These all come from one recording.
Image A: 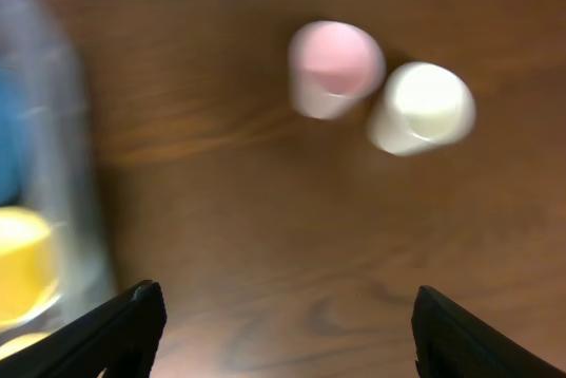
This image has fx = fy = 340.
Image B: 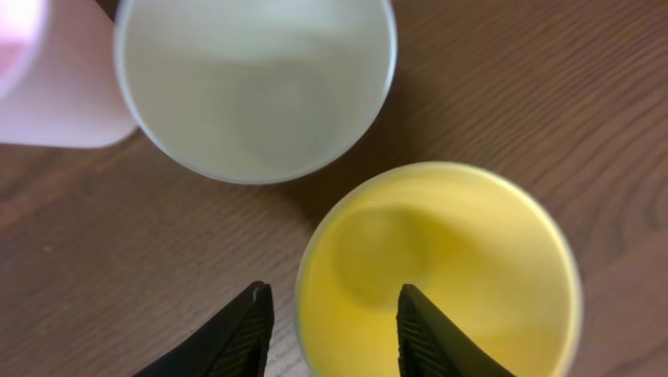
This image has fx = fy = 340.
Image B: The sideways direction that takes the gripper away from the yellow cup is left.
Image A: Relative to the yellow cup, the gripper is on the right.
